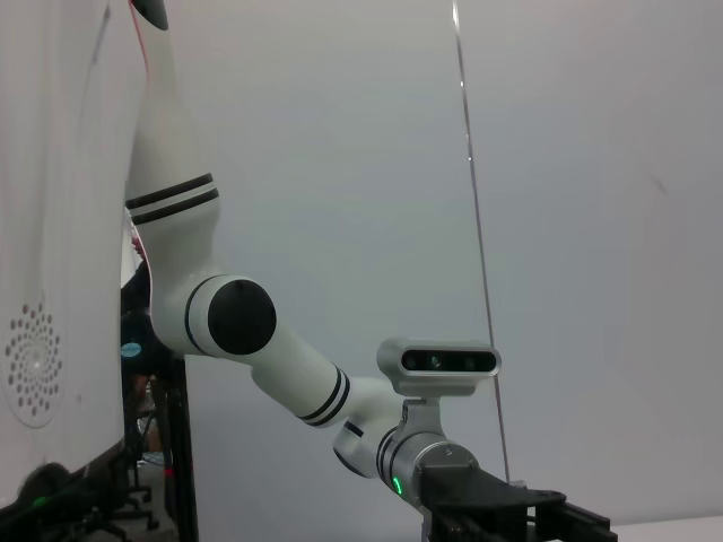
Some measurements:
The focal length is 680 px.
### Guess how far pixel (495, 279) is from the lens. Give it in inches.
Around 34.6 in

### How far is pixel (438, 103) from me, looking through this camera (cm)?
Around 88.1 cm

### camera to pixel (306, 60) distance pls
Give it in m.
Around 0.888 m

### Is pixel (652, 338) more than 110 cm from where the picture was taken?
No

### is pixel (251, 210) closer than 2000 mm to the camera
Yes

